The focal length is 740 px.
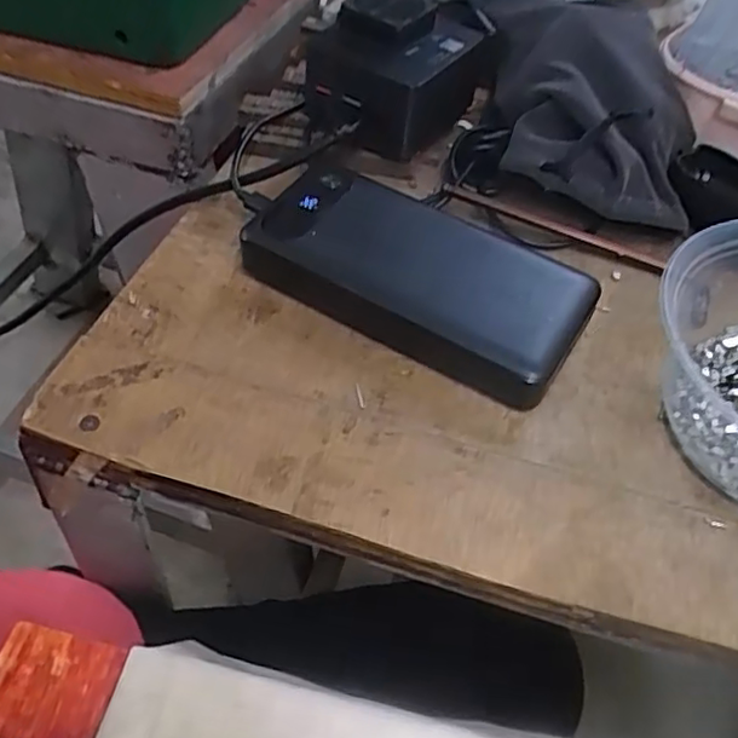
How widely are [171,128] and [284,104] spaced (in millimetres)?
129

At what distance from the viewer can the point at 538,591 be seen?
0.854 ft

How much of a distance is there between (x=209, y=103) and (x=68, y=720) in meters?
0.43

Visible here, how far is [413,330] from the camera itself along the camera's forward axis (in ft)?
1.04

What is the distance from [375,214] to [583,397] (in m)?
0.13

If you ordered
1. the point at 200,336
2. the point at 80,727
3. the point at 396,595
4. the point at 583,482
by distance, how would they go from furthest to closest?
the point at 396,595, the point at 200,336, the point at 583,482, the point at 80,727

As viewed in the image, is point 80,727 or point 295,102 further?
point 295,102

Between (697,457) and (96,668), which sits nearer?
(96,668)

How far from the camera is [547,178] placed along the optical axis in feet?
1.23

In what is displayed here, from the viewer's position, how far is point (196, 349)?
325mm

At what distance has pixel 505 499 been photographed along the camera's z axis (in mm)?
284

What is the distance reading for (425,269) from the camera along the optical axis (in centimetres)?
33.0

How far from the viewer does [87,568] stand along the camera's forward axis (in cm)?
38.0

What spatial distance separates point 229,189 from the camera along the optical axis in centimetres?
38.3

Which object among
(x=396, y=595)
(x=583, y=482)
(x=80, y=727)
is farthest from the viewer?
(x=396, y=595)

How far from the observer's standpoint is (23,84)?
21.72 inches

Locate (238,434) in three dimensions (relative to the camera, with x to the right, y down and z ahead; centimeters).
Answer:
(-5.2, 2.7, 29.8)

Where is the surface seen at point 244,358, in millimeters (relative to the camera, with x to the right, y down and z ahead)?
(-54, -4, 322)

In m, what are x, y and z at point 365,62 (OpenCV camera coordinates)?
(-0.001, -0.150, 0.362)

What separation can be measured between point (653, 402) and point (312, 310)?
0.16m

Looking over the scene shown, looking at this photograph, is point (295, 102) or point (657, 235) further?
point (295, 102)

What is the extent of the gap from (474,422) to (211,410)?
10.9 cm

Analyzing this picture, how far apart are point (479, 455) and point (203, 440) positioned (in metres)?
0.11
